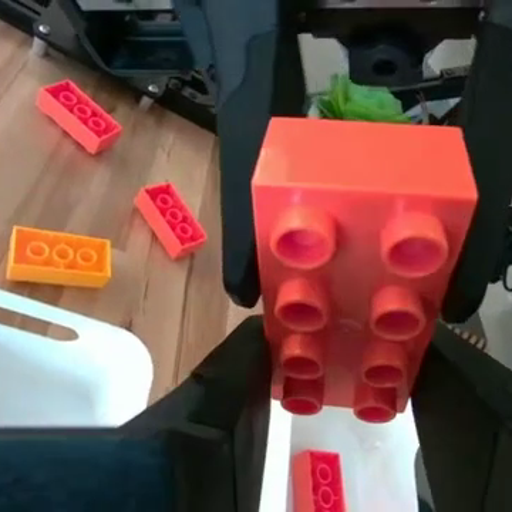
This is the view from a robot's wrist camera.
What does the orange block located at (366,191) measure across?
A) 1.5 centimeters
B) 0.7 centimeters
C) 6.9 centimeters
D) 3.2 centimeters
D
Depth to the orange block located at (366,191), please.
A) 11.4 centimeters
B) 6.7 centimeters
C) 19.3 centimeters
B
